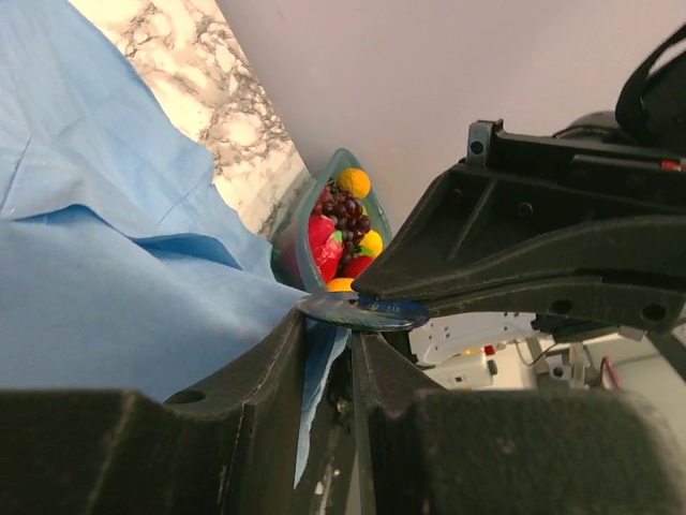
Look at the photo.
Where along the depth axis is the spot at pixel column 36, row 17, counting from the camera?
35.5 centimetres
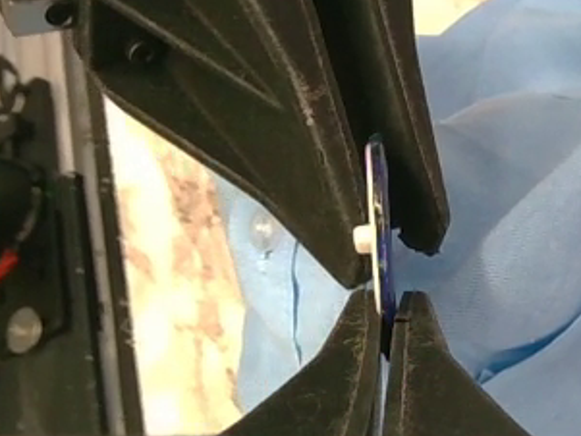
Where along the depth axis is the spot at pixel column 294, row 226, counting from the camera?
16.0 centimetres
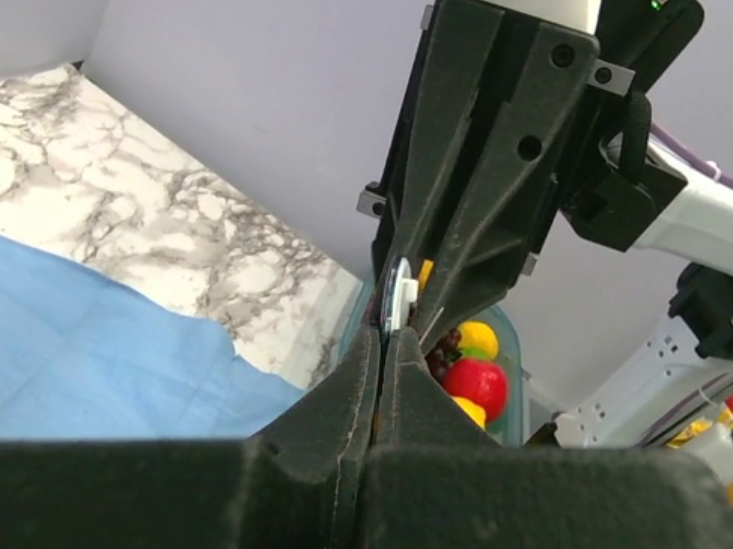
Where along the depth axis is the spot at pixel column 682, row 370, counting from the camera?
51.0 centimetres
